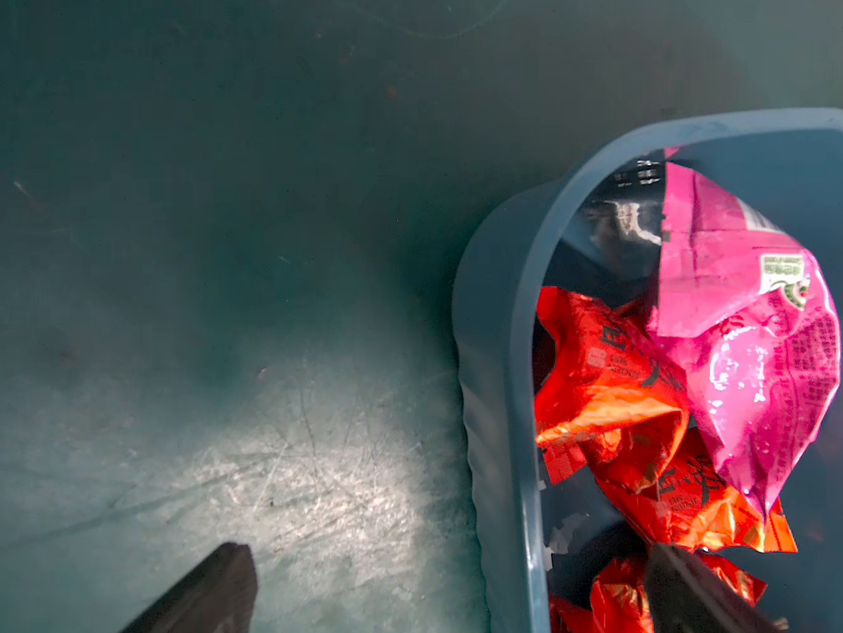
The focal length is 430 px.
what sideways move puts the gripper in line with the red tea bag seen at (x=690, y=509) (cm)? Looks like 9.5cm to the right.
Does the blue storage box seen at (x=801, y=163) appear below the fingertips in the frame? No.
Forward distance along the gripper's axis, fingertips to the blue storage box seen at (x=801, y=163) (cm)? The blue storage box seen at (x=801, y=163): 9.4cm.
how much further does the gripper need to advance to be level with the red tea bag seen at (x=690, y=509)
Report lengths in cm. Approximately 6.2cm.
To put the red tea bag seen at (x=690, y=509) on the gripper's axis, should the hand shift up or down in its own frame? It's down.
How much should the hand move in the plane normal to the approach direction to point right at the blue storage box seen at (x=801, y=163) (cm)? Go 12.0cm to the right and 7.0cm up.
